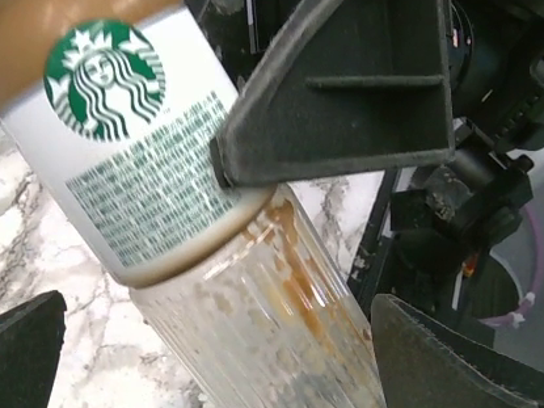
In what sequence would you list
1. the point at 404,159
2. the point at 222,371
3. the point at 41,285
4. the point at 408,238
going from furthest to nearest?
the point at 408,238 → the point at 41,285 → the point at 404,159 → the point at 222,371

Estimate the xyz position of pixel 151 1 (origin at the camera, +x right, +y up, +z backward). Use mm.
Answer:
(-25, 42, -107)

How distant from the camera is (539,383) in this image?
85 millimetres

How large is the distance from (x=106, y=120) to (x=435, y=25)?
100mm

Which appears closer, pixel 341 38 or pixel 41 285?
pixel 341 38

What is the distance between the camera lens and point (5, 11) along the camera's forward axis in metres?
0.10

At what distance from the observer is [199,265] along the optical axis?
11.7 centimetres

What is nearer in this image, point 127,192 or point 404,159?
point 127,192

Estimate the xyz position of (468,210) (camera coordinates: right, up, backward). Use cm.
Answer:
(15.3, -0.6, -41.1)

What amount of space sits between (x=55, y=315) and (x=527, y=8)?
0.734 ft

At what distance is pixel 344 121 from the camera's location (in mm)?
144

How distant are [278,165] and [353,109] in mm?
35

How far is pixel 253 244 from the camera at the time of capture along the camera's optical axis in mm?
121

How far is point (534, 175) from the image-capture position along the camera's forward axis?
0.40m

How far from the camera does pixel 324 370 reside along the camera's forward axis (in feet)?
0.44

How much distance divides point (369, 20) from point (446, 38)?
23 mm

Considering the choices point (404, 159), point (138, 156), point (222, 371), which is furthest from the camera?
point (404, 159)

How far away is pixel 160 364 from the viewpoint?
383mm

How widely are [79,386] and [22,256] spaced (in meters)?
0.13

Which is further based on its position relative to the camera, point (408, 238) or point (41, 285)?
point (408, 238)

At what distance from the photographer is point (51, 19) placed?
0.10 m

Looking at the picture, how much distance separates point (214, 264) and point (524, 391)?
66 mm

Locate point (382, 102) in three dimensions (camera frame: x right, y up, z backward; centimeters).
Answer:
(3.2, 2.9, -15.6)
